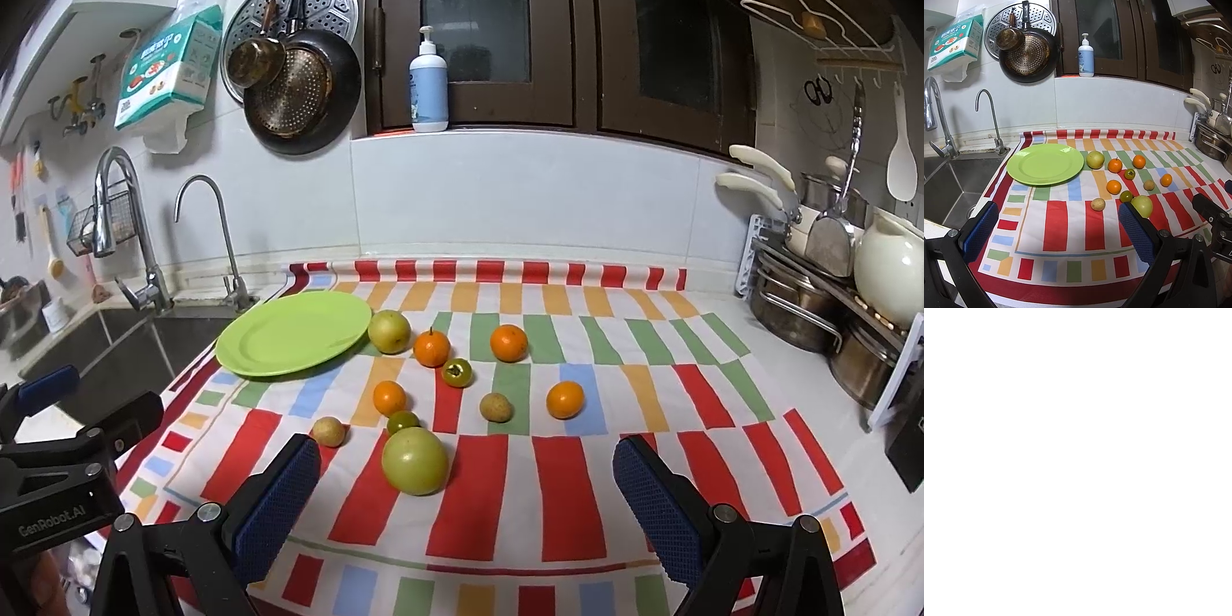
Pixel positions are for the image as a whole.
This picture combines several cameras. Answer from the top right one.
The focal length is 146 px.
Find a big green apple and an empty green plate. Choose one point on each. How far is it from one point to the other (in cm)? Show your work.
Big green apple: at (1143, 205), depth ≈ 22.6 cm
Empty green plate: at (1044, 164), depth ≈ 42.6 cm
Difference across the image ≈ 21.0 cm
Depth difference = 42.6 − 22.6 = 20.0 cm
Straight-line distance = √(difference across the image² + depth difference²) = √(21.0² + 20.0²) = 29.0 cm
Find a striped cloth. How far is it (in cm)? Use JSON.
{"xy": [1084, 225], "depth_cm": 24.8}
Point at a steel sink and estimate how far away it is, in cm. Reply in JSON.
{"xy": [941, 187], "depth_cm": 48.9}
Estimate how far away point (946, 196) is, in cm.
51.1
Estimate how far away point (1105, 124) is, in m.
0.57
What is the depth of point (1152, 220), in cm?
23.1
